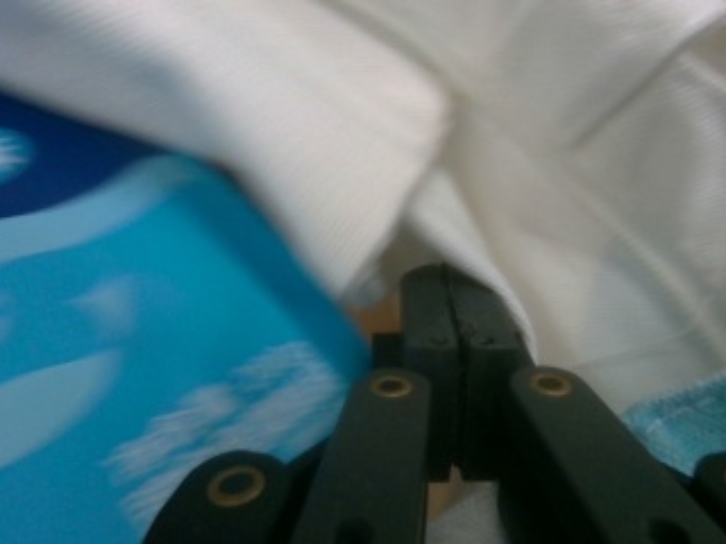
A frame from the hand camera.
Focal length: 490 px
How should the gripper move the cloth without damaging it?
Pinch a fold gently and lift slowly.
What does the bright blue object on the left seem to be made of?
It seems to be made of smooth printed plastic or coated card.
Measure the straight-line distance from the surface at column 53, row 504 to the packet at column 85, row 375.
0.7 inches
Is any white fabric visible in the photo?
Yes, there is white fabric across the upper part of the photo.
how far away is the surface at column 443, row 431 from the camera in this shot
2.9 inches
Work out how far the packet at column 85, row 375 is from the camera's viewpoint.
3.1 inches
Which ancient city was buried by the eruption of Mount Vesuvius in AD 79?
Pompeii was buried by the eruption, along with nearby towns such as Herculaneum.
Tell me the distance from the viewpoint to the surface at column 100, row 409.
3.0 inches
